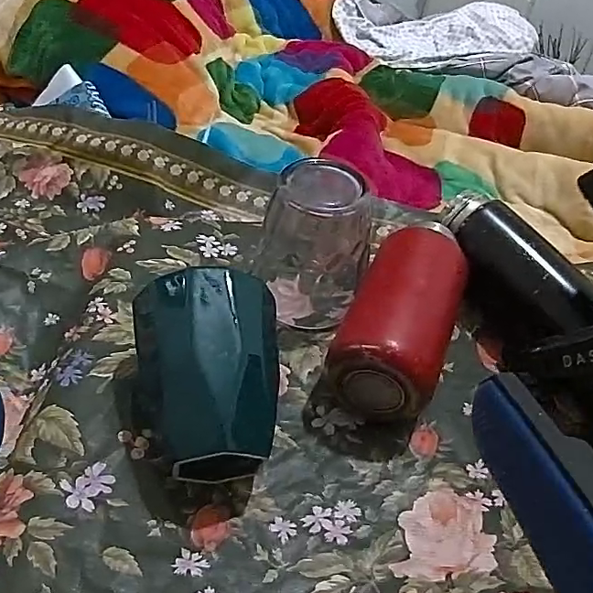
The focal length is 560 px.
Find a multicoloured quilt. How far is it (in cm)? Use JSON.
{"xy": [284, 60], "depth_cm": 84.9}
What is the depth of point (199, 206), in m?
0.539
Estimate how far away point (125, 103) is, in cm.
60.4
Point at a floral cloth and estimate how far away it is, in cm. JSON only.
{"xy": [146, 591], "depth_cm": 20.4}
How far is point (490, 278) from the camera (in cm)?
33.2
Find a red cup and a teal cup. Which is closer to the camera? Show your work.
Red cup: pixel (398, 326), depth ≈ 26.7 cm
Teal cup: pixel (206, 371), depth ≈ 23.4 cm
Depths: 23.4 < 26.7
Closer to the camera: teal cup
